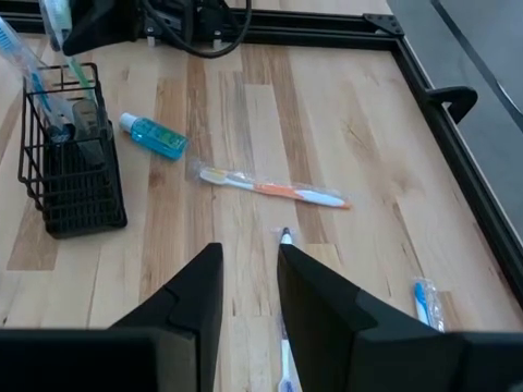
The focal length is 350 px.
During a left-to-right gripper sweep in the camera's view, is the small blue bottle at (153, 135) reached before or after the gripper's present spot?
before
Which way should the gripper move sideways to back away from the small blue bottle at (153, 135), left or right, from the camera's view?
right
